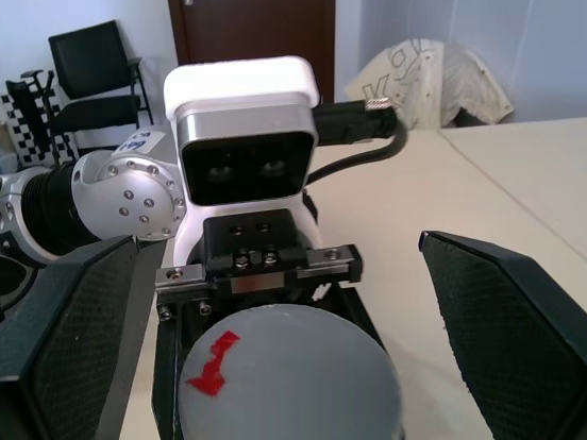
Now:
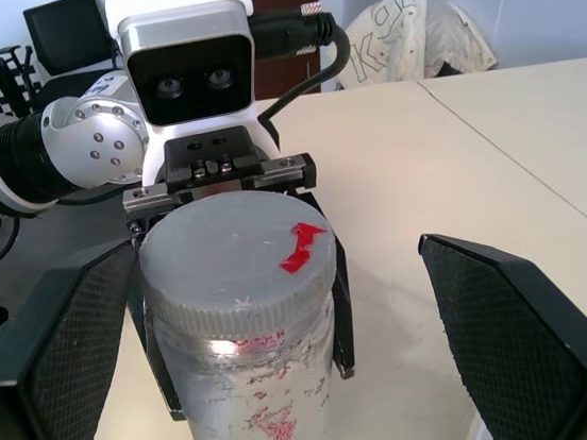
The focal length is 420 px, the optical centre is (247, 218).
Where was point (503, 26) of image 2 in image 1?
[521, 75]
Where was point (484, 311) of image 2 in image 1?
on the gripper
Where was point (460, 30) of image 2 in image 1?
[477, 77]
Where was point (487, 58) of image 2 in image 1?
[504, 106]
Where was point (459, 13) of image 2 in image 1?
[476, 60]
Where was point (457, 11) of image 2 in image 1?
[475, 58]
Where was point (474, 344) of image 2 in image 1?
on the gripper
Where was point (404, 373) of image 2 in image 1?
out of view
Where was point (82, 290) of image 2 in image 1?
on the gripper
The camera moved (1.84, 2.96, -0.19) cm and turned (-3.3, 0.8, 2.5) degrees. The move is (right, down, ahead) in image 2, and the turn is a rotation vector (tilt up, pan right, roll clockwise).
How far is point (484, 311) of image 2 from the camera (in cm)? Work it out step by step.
Same point in image 1: it moves with the camera, so can't triangulate
Estimated depth ≈ 7.6 cm
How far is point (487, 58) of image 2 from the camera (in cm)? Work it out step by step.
Same point in image 1: (504, 106)
Lens distortion: small
Corrected for the turn = (504, 106) rotated by (3.3, -0.8, -2.5) degrees = (495, 70)
Disparity in y = 70 − 58 = 12 px
Pixels from centre = 70 − 218 = -148 px
Depth = (focal length × move down − pixels from centre × move ahead) ÷ disparity = (420 × 2.96 − (-148) × (-0.19)) ÷ 12 = (1243.2 − 28.12) ÷ 12 = 1215.08 ÷ 12 = 101.3 cm
